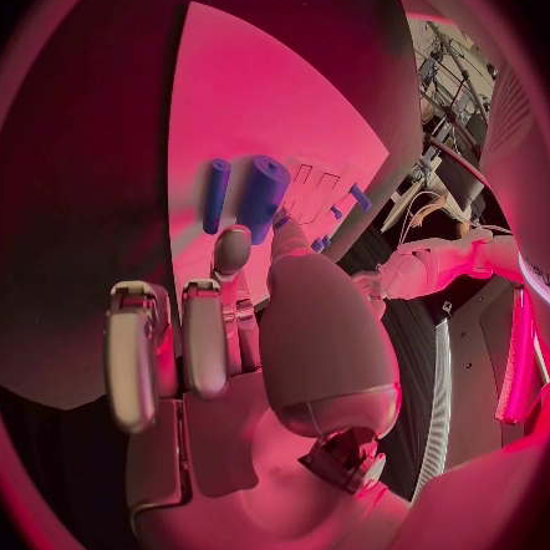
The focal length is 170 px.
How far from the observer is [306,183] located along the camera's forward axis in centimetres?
16.6

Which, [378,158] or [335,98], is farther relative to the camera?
[378,158]

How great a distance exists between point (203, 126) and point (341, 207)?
0.289 meters

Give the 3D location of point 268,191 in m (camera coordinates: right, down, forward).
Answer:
(-0.005, -0.050, 0.117)

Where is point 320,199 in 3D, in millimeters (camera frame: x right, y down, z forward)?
(58, -76, 200)

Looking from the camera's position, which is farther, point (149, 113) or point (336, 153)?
point (336, 153)

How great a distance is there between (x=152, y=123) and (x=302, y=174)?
0.437ft

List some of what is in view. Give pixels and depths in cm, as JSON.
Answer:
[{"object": "wide block", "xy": [265, 193], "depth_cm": 11.9}, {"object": "narrow block", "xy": [215, 195], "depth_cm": 10.8}]

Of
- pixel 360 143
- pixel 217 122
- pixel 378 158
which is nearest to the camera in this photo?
pixel 217 122

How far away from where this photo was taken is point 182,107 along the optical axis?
0.213 ft

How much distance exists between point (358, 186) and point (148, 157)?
0.336 m

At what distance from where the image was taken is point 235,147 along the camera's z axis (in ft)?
0.346

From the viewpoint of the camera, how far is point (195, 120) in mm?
75

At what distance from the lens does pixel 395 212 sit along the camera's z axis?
1417mm

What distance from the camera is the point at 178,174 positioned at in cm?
9.1

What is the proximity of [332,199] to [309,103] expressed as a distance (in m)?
0.164

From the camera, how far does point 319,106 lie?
0.117 m

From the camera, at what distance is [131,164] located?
0.224ft
